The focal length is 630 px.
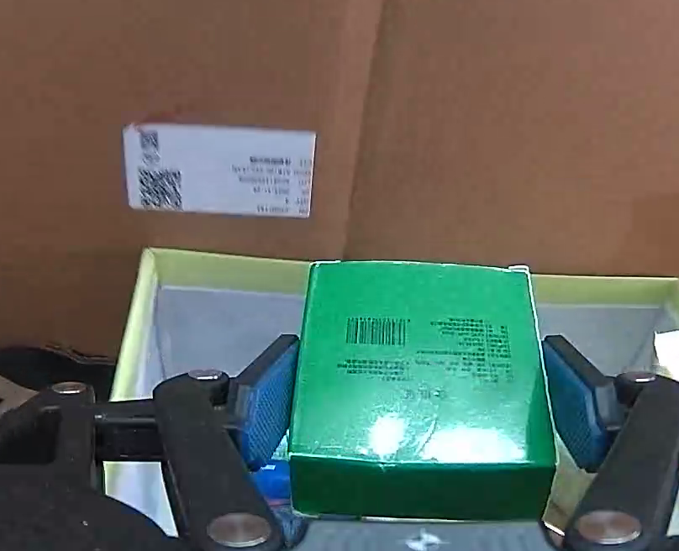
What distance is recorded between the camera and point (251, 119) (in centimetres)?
24.1

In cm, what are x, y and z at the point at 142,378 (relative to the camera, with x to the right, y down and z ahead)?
(-7.7, 4.1, 23.3)

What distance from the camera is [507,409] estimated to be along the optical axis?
0.412 feet

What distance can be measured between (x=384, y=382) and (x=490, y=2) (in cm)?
15.8

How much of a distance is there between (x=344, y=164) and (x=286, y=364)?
13.9cm

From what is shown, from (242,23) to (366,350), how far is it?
0.459 ft

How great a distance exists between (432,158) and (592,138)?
0.074 metres

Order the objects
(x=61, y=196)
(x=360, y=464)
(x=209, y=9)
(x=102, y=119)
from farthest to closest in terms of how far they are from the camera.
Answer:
(x=61, y=196) → (x=102, y=119) → (x=209, y=9) → (x=360, y=464)

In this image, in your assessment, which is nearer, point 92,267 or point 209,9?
point 209,9

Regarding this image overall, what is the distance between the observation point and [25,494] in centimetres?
6.7

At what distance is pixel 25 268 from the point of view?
280mm

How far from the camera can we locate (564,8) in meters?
0.218

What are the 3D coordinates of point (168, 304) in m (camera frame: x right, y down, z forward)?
(-0.081, 0.015, 0.287)

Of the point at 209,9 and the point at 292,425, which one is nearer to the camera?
the point at 292,425

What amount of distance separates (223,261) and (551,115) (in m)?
0.158

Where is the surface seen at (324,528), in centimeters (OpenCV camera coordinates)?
(-0.2, 2.9, 6.7)

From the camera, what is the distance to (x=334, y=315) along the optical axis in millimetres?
148

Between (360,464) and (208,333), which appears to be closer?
(360,464)

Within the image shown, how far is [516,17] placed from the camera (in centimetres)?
22.0

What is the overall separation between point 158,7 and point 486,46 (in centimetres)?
12.8

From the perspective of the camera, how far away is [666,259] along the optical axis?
12.06 inches

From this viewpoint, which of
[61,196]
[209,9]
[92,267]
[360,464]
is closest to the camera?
[360,464]

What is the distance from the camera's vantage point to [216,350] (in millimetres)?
305
